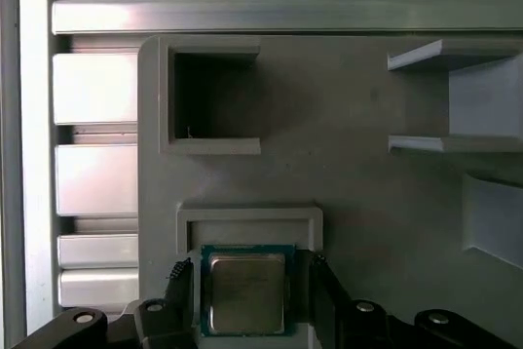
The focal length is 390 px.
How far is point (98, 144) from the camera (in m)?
0.17
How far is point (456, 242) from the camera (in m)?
0.17
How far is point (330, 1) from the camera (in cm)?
17.2
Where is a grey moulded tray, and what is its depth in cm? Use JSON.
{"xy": [488, 73], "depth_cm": 14.4}
